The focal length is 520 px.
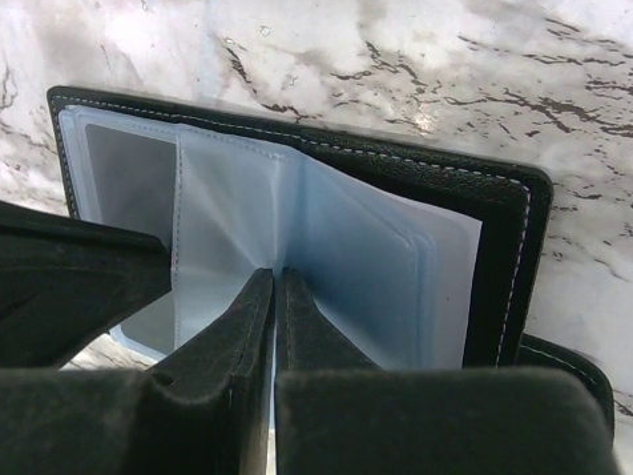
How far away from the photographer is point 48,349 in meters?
0.143

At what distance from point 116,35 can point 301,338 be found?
0.112m

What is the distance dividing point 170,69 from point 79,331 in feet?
0.259

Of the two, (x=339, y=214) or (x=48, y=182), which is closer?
(x=339, y=214)

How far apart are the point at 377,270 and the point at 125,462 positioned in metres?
0.093

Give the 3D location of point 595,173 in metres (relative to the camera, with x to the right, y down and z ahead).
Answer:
(0.053, -0.012, 0.101)

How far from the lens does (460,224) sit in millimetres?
109

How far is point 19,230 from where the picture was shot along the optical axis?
130mm

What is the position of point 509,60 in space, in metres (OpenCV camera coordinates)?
(0.037, -0.034, 0.099)

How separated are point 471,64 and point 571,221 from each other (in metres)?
0.038

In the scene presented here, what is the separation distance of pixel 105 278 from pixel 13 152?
0.104 meters

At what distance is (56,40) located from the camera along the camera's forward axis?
165mm

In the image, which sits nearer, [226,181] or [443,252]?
[443,252]

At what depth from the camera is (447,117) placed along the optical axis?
111mm

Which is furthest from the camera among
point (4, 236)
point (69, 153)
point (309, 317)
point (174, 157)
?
point (69, 153)

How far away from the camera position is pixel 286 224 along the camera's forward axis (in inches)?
5.31

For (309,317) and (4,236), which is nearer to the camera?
(309,317)

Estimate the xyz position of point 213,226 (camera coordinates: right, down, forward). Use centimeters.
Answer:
(-2.9, -0.3, 14.8)

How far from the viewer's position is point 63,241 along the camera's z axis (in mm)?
137

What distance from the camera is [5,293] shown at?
4.91 inches

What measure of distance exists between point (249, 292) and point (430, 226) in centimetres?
4.4

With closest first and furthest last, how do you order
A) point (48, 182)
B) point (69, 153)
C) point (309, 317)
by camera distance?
point (309, 317), point (69, 153), point (48, 182)

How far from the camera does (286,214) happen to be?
0.438 feet
